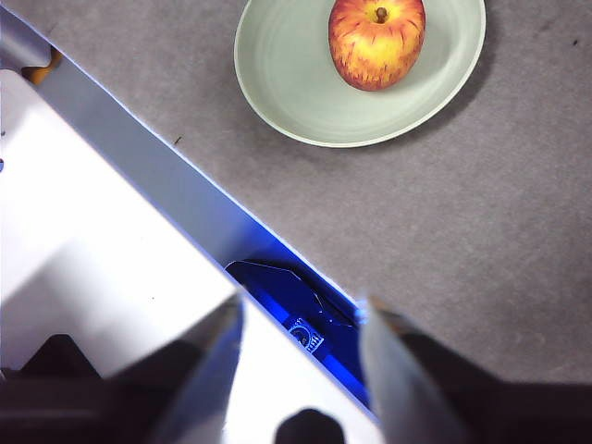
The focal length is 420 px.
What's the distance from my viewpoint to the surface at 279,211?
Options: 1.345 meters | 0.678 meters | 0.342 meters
0.342 meters
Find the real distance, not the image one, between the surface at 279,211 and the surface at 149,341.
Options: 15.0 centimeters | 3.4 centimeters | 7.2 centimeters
15.0 centimeters
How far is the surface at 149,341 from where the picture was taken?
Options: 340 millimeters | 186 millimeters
340 millimeters
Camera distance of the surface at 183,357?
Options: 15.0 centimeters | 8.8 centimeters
8.8 centimeters
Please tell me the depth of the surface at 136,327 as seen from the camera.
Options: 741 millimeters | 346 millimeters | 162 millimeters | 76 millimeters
346 millimeters
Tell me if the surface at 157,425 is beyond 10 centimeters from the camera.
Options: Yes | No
No
